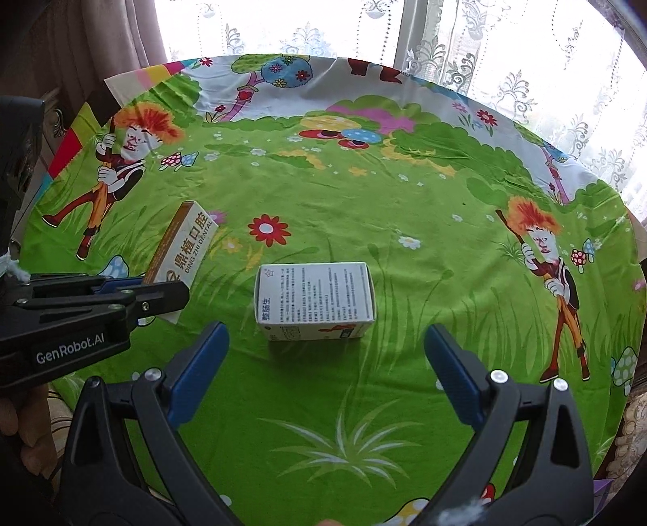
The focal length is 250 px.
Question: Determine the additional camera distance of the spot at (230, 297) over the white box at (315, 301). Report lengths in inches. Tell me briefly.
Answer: 1.6 inches behind.

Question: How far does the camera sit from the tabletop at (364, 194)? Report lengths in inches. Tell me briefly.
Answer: It's roughly 9.9 inches from the lens.

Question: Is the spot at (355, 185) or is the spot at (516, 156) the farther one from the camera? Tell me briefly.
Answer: The spot at (516, 156).

